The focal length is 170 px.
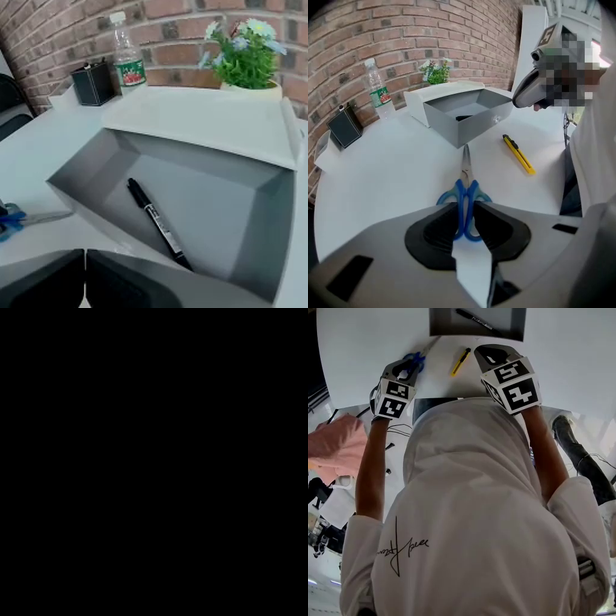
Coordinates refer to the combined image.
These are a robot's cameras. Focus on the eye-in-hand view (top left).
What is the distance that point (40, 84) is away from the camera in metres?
0.67

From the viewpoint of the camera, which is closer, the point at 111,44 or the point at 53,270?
the point at 53,270

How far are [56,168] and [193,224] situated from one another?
245 millimetres

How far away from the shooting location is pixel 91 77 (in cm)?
43.8

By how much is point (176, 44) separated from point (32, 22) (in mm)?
567

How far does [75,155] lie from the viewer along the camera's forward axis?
0.659 feet

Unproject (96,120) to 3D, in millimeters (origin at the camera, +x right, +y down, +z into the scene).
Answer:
(-141, -89, 418)

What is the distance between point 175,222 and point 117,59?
355 millimetres

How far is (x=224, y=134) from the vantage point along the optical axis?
0.19 meters

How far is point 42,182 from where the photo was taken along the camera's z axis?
0.25 meters

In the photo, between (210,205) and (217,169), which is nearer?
(210,205)

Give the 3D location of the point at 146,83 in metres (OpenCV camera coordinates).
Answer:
(-0.012, -0.169, 0.407)

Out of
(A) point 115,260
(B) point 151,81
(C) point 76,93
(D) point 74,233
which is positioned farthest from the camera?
(C) point 76,93

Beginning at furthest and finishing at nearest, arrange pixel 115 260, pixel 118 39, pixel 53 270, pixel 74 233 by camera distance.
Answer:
1. pixel 118 39
2. pixel 74 233
3. pixel 115 260
4. pixel 53 270

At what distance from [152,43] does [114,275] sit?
0.48 metres

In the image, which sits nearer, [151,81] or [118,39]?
[118,39]

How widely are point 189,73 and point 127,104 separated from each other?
0.24 m

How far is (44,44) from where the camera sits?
0.51 metres

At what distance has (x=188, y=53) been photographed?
1.301 feet

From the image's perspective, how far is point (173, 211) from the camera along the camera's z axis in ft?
0.64

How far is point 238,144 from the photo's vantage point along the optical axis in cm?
17.7

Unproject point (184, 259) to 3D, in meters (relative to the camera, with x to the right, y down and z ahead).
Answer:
(0.033, 0.094, 0.147)

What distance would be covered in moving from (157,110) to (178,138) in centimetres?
6.8
